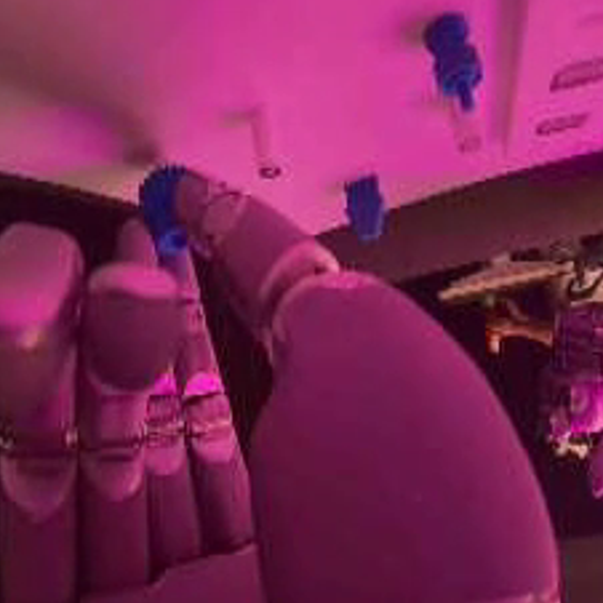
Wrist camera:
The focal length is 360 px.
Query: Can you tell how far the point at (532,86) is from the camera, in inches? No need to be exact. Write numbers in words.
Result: Four inches
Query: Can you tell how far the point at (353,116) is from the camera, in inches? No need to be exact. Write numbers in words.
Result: Five inches
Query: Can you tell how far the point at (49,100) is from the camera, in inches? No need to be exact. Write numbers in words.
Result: Three inches
